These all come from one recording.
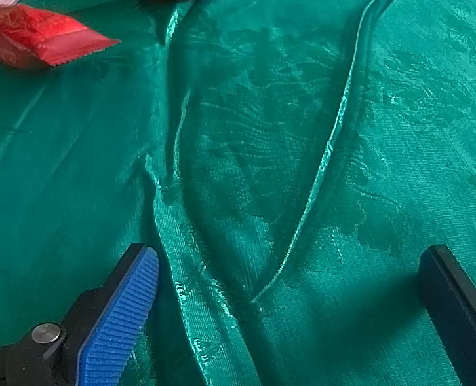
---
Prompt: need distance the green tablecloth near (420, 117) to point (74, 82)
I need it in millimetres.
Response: I'd say 149 mm.

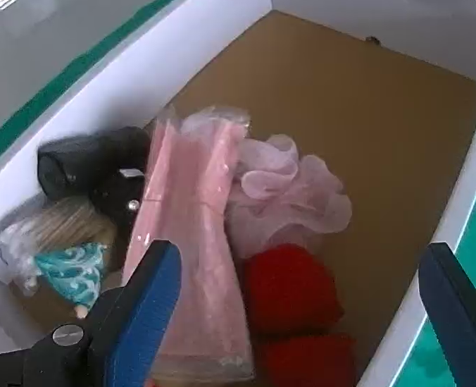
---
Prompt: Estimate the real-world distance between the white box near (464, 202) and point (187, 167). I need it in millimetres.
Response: That's roughly 178 mm.

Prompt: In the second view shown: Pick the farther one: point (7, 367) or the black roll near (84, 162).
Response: The farther one is the black roll near (84, 162).

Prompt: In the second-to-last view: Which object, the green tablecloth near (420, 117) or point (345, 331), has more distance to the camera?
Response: My answer is the green tablecloth near (420, 117).

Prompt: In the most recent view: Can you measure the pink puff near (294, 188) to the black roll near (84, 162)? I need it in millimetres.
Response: My estimate is 154 mm.

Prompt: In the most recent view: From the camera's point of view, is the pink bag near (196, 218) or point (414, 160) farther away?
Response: That would be point (414, 160).

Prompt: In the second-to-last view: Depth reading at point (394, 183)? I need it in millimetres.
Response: It's roughly 122 mm from the lens.

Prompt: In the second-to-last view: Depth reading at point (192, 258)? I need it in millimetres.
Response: 118 mm from the camera.

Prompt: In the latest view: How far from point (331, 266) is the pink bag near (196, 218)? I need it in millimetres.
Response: Approximately 110 mm.

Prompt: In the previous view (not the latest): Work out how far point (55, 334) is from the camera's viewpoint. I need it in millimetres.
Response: Depth: 77 mm.

